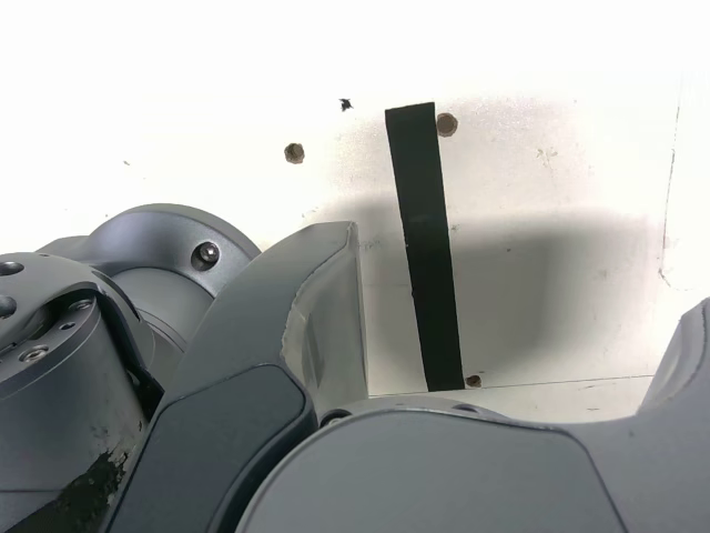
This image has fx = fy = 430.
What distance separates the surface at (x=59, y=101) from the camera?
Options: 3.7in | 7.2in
7.2in
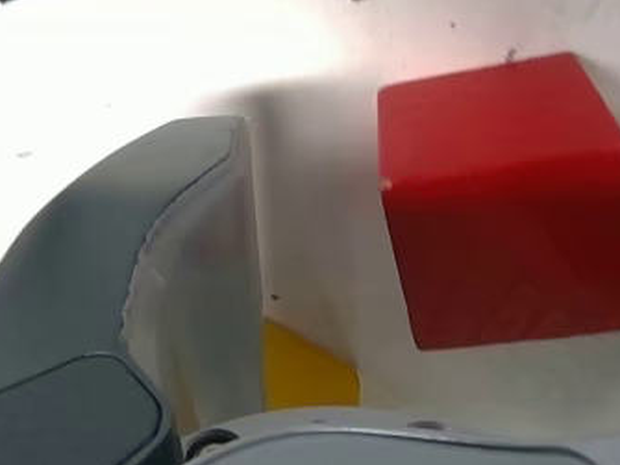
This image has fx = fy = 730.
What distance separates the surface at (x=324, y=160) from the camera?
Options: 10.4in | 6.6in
6.6in
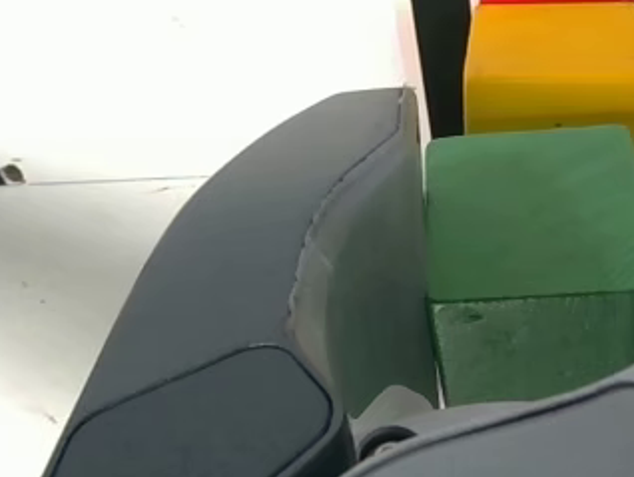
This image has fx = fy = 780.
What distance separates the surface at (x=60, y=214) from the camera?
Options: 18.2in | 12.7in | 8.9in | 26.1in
12.7in
